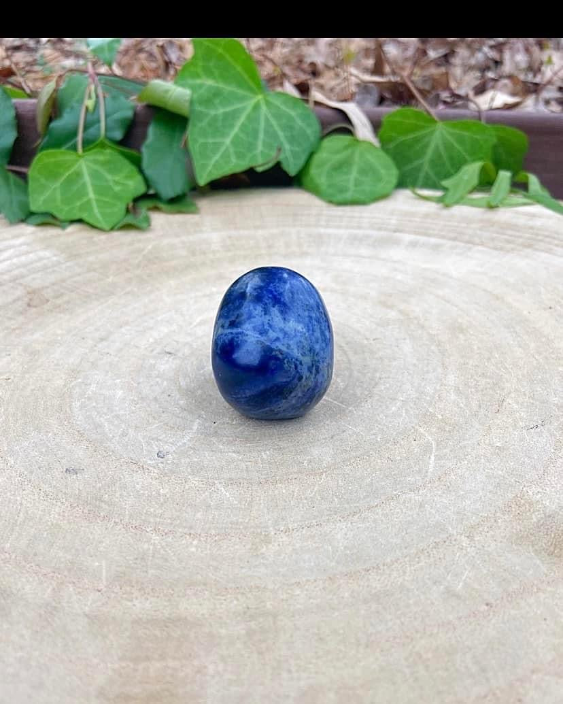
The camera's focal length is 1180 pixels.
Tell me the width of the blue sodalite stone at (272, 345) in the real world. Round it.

1 inch.

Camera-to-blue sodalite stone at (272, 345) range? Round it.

9 inches.

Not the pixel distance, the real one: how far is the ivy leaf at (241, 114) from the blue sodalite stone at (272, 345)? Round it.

4 inches.

